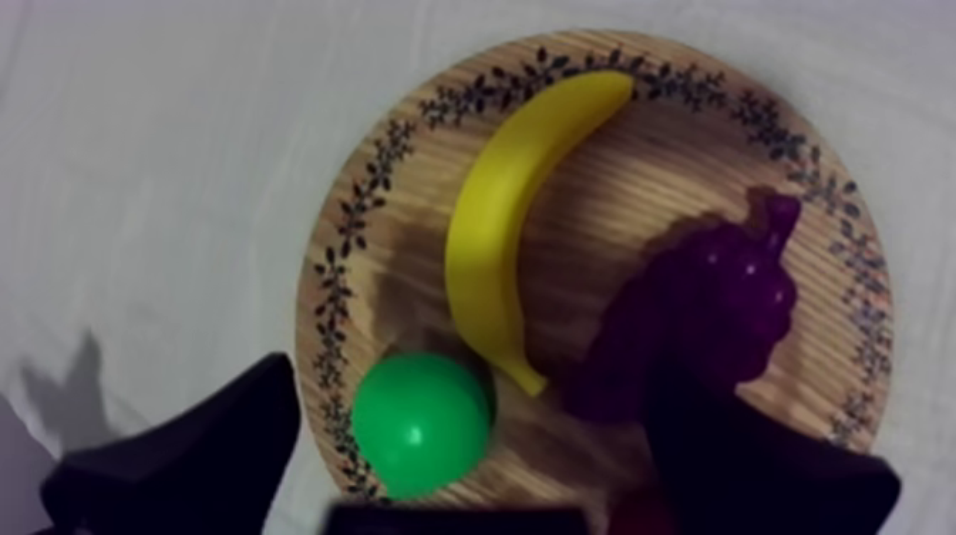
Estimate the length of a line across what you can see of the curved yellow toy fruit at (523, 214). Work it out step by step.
Actual size ≈ 12.7 cm
Edges: (482, 356), (563, 82)
Size in pixels = √((563 − 482)² + (356 − 82)²) = 286 px
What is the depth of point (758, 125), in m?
0.22
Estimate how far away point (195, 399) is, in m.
0.34
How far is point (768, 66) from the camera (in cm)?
23.0
